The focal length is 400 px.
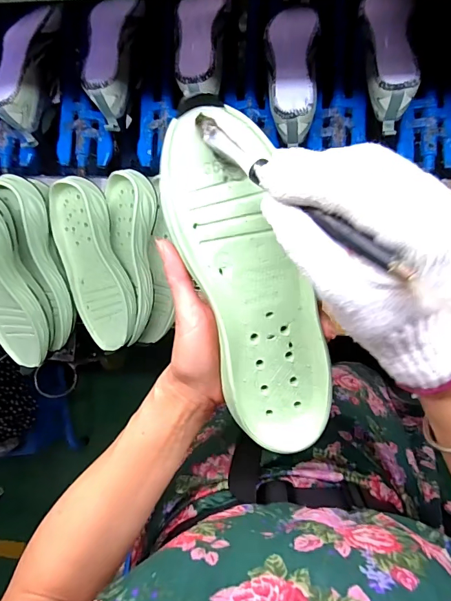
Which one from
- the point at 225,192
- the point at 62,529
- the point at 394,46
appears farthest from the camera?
the point at 394,46

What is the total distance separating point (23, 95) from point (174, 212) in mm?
500

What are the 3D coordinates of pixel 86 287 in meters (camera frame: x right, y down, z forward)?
(-0.197, -0.019, 0.566)

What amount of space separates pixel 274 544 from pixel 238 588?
1.57 inches

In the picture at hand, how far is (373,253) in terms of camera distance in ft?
0.64

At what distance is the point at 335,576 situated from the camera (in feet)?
0.66

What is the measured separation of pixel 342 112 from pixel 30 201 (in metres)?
0.48

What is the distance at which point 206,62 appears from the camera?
56.3 centimetres

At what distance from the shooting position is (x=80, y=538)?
304 millimetres

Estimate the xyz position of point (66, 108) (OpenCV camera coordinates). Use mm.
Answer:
(-264, -320, 664)

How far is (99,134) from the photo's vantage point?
26.57 inches

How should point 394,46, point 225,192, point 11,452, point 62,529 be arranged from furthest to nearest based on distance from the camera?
point 11,452, point 394,46, point 62,529, point 225,192

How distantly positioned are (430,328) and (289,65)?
0.50 meters

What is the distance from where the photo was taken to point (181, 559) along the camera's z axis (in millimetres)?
220

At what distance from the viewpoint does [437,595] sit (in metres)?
0.20

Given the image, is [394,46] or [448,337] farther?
[394,46]

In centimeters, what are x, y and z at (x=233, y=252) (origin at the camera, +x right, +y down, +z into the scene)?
(0.6, -3.4, 28.3)

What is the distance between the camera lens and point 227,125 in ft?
0.85

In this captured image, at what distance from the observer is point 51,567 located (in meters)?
0.30

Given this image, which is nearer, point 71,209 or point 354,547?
point 354,547

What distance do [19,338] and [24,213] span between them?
0.547ft

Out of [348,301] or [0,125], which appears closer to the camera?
[348,301]

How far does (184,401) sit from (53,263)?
0.34 meters
